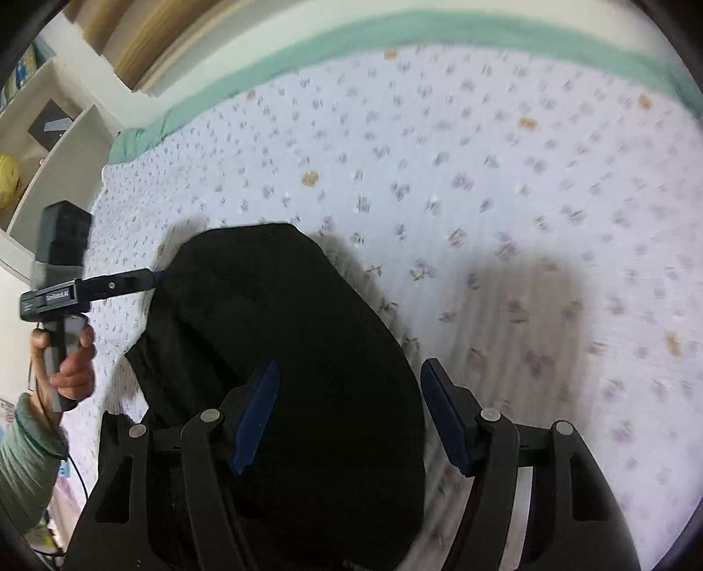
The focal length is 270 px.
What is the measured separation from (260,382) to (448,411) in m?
0.069

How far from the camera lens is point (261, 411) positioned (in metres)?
0.090

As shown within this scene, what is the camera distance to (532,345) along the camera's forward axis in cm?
12.8

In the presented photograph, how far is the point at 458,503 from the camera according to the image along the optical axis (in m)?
0.118

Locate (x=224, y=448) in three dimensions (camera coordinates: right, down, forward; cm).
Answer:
(-3.5, 4.4, 6.4)

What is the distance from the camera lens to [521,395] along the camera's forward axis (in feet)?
0.404

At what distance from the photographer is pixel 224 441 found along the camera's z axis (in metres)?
0.067

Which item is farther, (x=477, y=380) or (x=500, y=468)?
(x=477, y=380)

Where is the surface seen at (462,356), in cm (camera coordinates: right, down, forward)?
(6.8, 3.5, 14.6)

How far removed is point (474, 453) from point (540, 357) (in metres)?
0.098

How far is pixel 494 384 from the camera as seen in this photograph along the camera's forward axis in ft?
0.434

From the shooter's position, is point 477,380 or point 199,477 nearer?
point 199,477

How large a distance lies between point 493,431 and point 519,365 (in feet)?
0.278

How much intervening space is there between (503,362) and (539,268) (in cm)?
6.2

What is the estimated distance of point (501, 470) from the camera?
5.0 centimetres

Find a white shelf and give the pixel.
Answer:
(52,145)

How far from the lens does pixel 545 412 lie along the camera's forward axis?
11.3 cm

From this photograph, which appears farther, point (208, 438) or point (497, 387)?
point (497, 387)

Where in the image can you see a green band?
[395,39]
